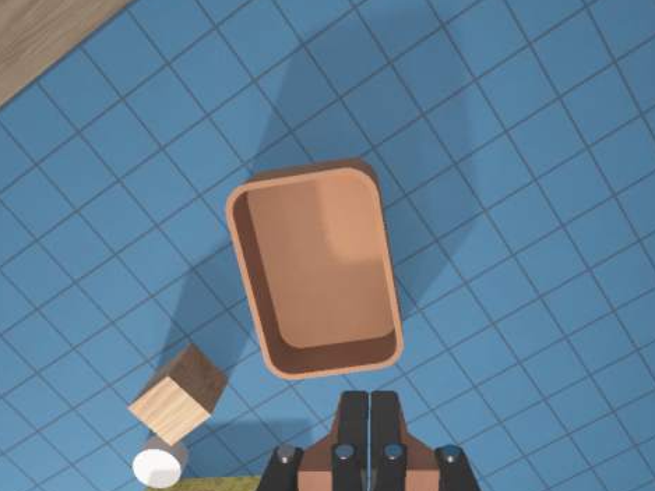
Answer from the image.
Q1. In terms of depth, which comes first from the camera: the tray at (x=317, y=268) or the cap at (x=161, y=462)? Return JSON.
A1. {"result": "tray"}

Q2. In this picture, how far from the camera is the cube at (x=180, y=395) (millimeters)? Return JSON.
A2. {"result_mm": 336}

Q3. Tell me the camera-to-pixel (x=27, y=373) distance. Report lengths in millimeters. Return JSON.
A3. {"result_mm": 394}

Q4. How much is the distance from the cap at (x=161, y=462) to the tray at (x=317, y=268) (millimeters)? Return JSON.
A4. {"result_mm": 194}

